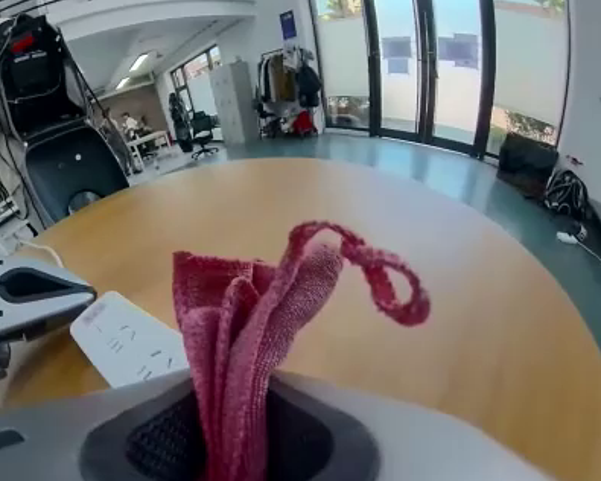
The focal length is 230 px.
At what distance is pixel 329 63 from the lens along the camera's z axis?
348.2 cm

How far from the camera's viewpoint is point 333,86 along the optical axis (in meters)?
3.688

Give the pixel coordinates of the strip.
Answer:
(125, 338)

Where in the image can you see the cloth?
(239, 341)

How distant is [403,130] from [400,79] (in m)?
0.739

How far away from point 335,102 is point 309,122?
0.603 meters

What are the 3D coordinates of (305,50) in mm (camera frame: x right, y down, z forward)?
(239, -2989, 3190)

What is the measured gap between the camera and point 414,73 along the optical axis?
289.5 cm

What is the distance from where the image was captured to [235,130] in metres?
4.439

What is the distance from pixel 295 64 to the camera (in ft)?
10.519

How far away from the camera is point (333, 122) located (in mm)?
4109

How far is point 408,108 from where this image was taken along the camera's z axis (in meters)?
3.250

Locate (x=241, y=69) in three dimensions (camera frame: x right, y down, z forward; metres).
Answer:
(-0.954, -3.335, 3.818)

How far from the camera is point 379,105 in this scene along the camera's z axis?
11.322ft
